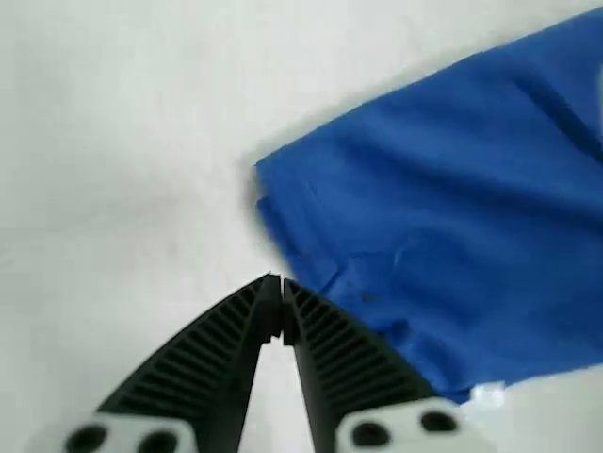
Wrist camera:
Q: what is distance of the surface at (334, 174) to the camera
Roughly is fine.
A: Approx. 20 cm
Q: Tell me the distance from the viewpoint to the surface at (258, 199). Roughly is fine.
A: Approx. 21 cm
Q: Who is nearer to the camera, the surface at (451, 16) or the surface at (93, 148)?
A: The surface at (451, 16)
Q: From where this photo was taken, how far away is the surface at (159, 36)? Roughly is fine.
A: Approx. 21 cm
Q: Give the depth of the surface at (190, 226) relative to the camera. Roughly is fine.
A: Approx. 22 cm
Q: What's the spatial distance between the surface at (190, 226) and the surface at (451, 16)? Roughly is fine.
A: Approx. 16 cm
